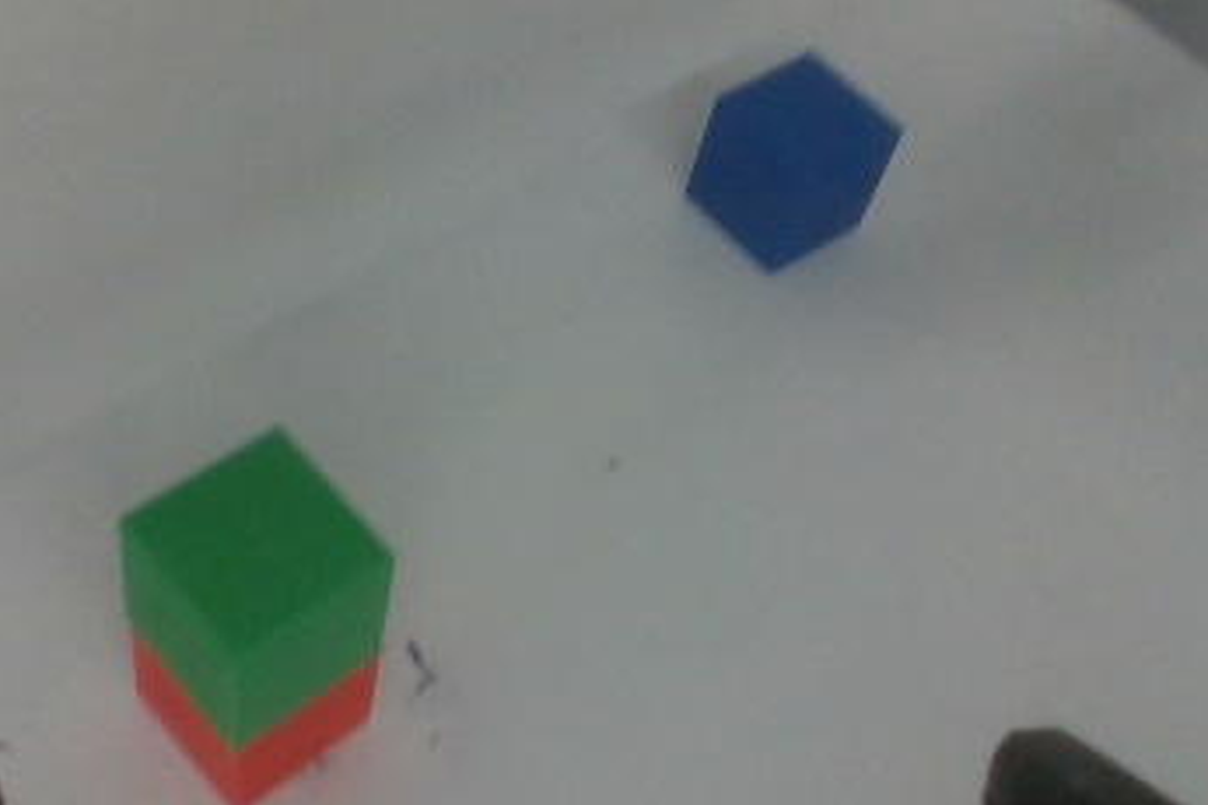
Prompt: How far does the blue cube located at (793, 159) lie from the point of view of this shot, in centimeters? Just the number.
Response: 57.2

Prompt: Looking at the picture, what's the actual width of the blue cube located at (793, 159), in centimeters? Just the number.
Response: 7.1

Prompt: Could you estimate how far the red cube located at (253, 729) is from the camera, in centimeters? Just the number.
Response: 42.7

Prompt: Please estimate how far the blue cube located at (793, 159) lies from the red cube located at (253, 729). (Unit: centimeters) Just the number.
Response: 29.2

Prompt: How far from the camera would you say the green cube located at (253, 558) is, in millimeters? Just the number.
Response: 402

